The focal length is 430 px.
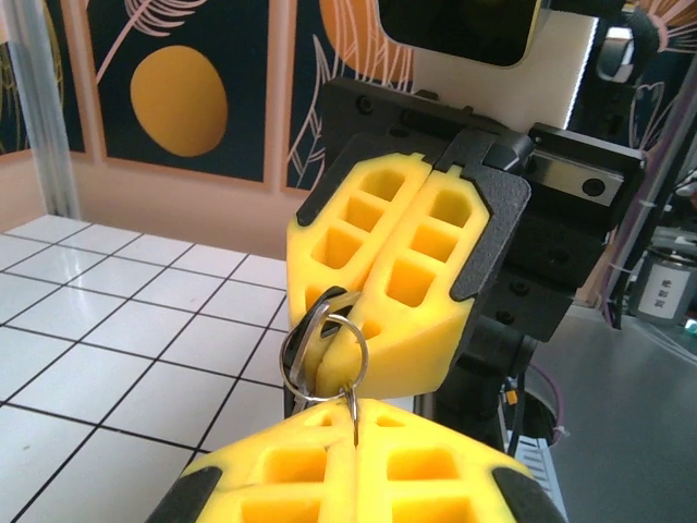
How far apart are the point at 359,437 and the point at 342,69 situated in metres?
0.674

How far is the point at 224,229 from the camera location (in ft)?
2.663

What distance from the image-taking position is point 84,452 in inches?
15.01

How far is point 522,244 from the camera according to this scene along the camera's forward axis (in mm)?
142

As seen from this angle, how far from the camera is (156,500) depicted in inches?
13.80

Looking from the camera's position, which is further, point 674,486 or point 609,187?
point 674,486

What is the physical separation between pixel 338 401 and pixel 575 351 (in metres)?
0.624

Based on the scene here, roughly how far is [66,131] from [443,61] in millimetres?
878

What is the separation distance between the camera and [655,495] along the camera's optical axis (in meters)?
0.412

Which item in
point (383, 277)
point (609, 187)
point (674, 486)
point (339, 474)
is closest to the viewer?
point (339, 474)

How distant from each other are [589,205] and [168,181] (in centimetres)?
79.4

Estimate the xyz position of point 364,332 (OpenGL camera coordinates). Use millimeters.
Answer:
(4, -15, -97)

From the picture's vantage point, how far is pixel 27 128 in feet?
2.503

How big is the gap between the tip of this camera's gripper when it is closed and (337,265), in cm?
3.9

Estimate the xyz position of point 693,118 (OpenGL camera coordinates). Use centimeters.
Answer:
(46.1, 19.4, -56.8)

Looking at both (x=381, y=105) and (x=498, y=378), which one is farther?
(x=498, y=378)

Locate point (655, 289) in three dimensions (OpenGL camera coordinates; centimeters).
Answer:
(49.1, -4.0, -67.9)

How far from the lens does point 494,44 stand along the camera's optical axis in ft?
0.359

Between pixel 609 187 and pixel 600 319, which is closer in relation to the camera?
pixel 609 187

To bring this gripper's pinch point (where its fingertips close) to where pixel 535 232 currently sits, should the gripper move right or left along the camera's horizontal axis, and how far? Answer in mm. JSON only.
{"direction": "right", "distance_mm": 59}

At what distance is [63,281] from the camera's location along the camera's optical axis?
611 mm

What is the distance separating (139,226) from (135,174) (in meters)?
0.099

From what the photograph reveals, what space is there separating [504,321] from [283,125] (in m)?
0.635

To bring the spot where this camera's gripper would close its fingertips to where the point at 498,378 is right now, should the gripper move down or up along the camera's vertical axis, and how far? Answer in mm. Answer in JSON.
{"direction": "down", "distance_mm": 82}

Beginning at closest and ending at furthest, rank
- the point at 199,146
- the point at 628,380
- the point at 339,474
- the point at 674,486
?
1. the point at 339,474
2. the point at 674,486
3. the point at 628,380
4. the point at 199,146

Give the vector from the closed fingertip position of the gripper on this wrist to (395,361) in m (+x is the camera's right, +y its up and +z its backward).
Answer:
(0.010, 0.012, -0.003)

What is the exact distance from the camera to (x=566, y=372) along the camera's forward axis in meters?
0.564
